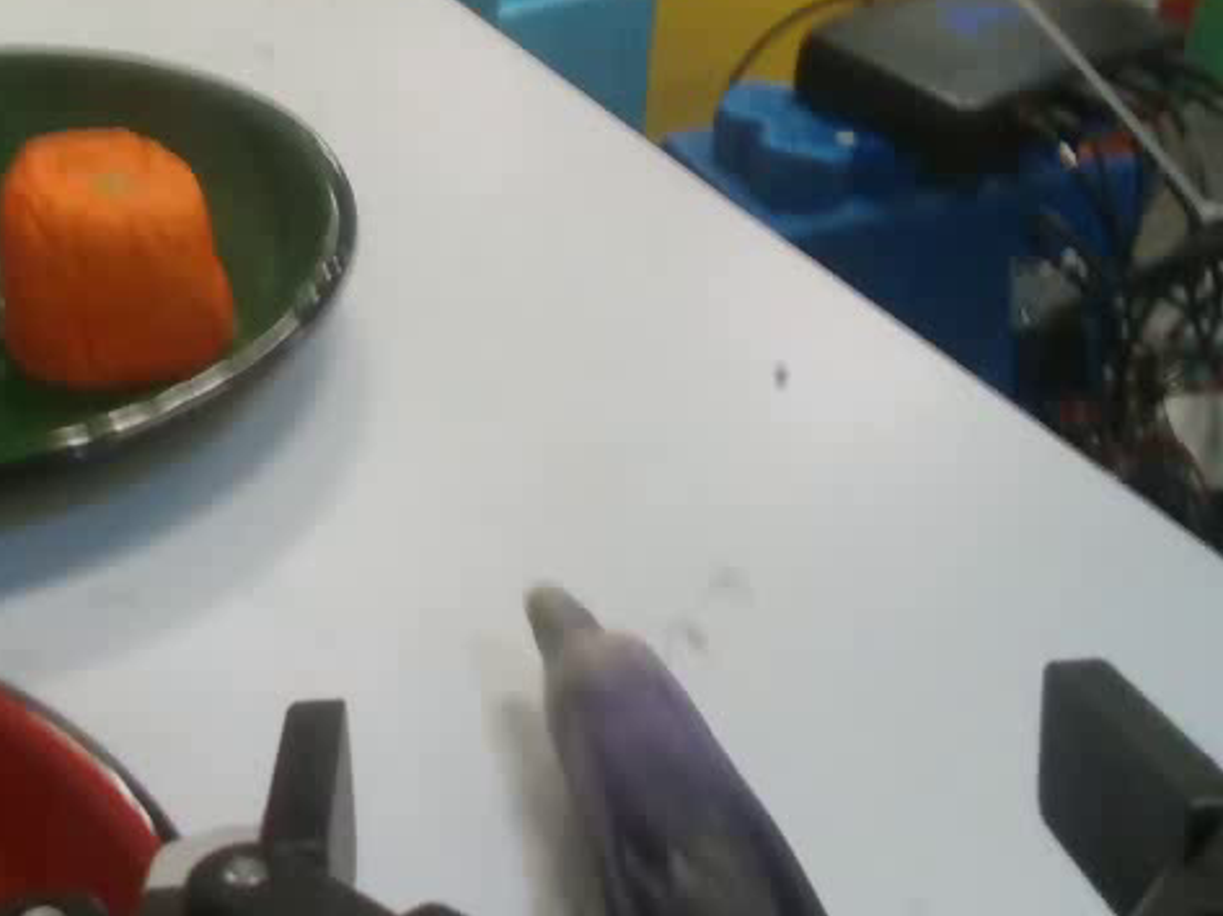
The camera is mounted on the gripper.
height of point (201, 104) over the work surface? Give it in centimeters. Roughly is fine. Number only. 3
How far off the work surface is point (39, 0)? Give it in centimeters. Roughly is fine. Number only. 0
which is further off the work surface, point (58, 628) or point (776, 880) point (776, 880)
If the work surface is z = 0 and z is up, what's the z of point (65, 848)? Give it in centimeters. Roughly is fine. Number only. 2
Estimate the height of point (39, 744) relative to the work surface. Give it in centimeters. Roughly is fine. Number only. 3
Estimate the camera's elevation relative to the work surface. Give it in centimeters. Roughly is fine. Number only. 25
